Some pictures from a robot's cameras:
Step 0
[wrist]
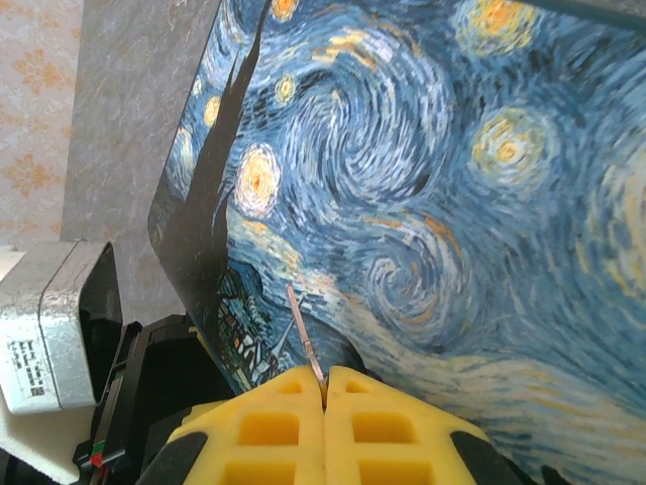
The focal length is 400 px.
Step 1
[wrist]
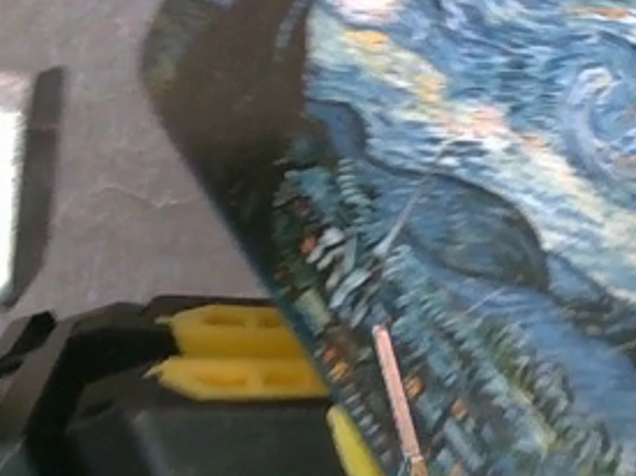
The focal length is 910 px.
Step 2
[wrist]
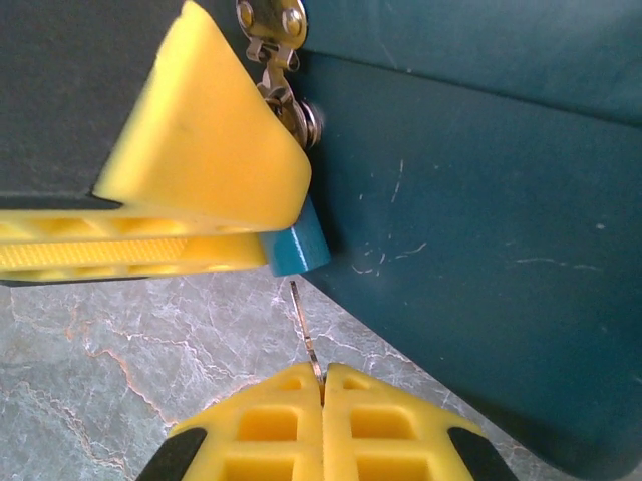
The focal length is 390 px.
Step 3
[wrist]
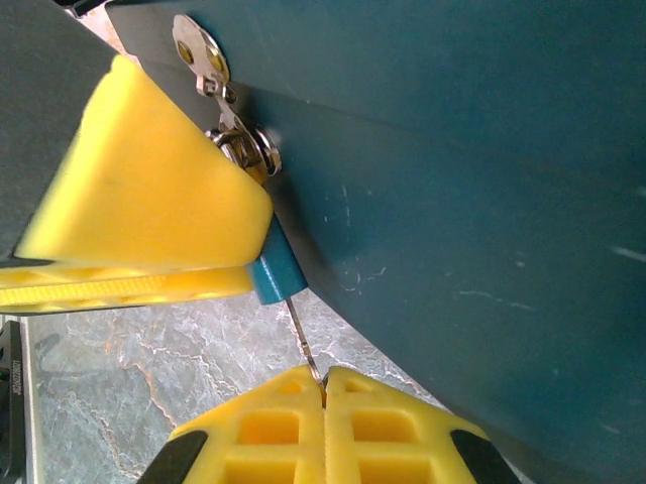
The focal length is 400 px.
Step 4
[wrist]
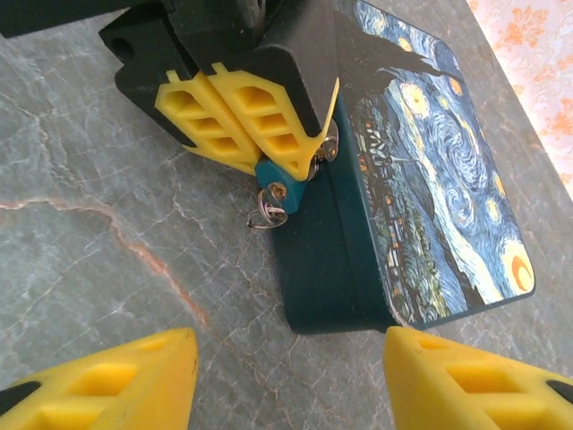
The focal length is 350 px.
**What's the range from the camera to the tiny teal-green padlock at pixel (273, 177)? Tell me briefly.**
Estimated at 13.3 cm.

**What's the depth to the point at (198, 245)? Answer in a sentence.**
The depth is 18.4 cm.

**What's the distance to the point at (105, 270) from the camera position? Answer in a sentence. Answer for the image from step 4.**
The camera is 15.8 cm from the point at (105, 270).

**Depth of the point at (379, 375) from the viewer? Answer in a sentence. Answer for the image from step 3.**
Its depth is about 15.6 cm.

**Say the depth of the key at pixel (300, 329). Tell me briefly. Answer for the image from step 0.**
Estimated at 10.3 cm.

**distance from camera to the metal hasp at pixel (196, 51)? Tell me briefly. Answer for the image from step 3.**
Estimated at 7.9 cm.

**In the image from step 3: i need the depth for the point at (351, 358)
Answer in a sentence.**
The point at (351, 358) sits about 16.7 cm away.

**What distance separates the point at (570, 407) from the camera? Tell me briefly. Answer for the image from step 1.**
12.0 cm.

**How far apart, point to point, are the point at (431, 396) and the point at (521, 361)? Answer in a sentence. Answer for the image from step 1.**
The distance is about 1.8 cm.

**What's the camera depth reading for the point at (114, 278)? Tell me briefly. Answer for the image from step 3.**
Somewhere near 6.7 cm.

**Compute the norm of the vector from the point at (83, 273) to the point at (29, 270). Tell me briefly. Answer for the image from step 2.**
Somewhere around 1.1 cm.

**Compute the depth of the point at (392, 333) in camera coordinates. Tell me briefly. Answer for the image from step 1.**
Roughly 14.7 cm from the viewpoint.

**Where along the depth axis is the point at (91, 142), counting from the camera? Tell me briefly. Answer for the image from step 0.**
46.7 cm or so.

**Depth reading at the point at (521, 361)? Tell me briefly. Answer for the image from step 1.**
About 12.7 cm from the camera.

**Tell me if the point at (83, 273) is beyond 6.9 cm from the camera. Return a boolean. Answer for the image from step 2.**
True

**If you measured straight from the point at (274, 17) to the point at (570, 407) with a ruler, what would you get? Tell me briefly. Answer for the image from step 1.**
Roughly 10.0 cm.

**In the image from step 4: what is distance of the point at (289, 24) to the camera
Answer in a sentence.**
I'd say 8.6 cm.

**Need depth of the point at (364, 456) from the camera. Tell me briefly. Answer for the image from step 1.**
Around 16.6 cm.

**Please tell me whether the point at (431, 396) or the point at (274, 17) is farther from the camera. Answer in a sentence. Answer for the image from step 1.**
The point at (274, 17) lies farther out.

